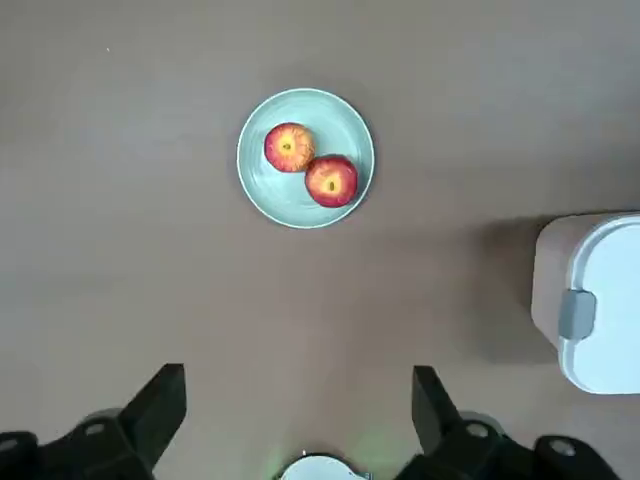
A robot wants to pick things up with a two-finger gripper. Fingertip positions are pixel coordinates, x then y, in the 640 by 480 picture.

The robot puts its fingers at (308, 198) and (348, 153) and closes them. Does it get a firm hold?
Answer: Yes

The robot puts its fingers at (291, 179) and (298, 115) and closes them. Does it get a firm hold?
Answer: Yes

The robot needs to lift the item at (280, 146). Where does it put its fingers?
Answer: [[289, 182], [323, 135]]

